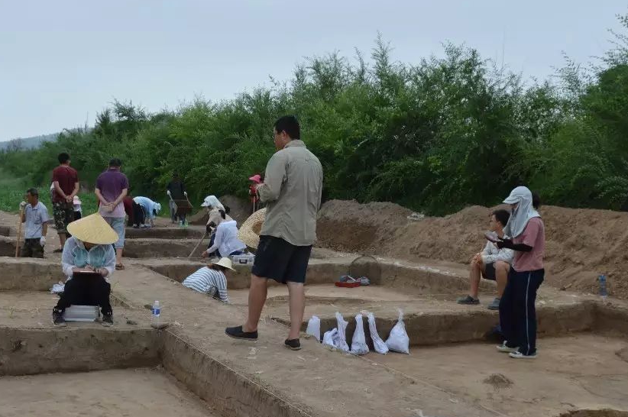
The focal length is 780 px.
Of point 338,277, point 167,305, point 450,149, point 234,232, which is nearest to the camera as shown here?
point 167,305

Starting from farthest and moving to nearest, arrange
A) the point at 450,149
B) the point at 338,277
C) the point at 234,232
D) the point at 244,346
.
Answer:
the point at 450,149 → the point at 338,277 → the point at 234,232 → the point at 244,346

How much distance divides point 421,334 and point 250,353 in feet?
10.1

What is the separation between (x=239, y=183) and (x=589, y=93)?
1364cm

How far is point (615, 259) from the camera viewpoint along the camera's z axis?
34.0 ft

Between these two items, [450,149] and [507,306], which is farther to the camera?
[450,149]

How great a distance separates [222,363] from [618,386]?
3502 mm

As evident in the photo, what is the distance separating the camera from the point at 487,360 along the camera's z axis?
742 centimetres

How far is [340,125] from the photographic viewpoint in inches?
763

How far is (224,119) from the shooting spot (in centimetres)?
2819

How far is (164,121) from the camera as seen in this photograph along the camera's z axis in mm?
36681

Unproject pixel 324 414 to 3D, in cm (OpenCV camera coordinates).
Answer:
(5, 106, 402)

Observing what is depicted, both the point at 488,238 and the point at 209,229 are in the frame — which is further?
the point at 209,229

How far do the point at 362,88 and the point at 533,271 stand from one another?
46.5 ft

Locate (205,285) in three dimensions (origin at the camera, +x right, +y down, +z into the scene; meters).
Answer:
(-1.15, 0.82, 8.25)

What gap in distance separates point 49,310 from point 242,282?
493 centimetres

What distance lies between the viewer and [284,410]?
13.7ft

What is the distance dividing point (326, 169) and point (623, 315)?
12.2 m

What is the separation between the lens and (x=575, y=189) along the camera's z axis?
1357cm

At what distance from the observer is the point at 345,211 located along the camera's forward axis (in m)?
17.8

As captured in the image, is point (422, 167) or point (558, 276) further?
point (422, 167)

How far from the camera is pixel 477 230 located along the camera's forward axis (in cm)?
1338

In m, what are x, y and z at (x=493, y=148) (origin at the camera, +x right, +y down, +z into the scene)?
(3.56, -1.18, 15.63)
